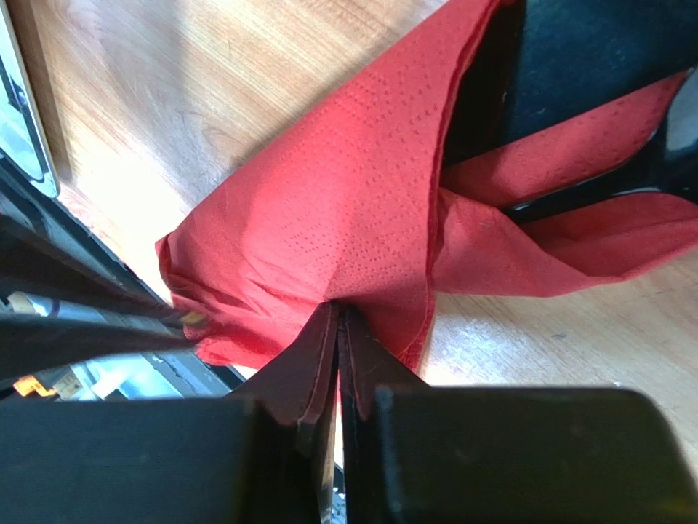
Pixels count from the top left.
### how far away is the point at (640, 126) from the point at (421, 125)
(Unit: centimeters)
Around 3cm.

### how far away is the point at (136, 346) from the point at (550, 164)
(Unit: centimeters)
Around 13cm.

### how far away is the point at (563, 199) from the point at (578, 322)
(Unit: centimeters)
Around 3cm.

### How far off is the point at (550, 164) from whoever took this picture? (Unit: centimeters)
Around 8cm.

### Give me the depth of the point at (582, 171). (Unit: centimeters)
Around 8cm.

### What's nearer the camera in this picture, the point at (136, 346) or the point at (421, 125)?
The point at (421, 125).

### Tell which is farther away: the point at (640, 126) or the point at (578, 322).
The point at (578, 322).

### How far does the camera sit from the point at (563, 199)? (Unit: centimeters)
Around 8cm.

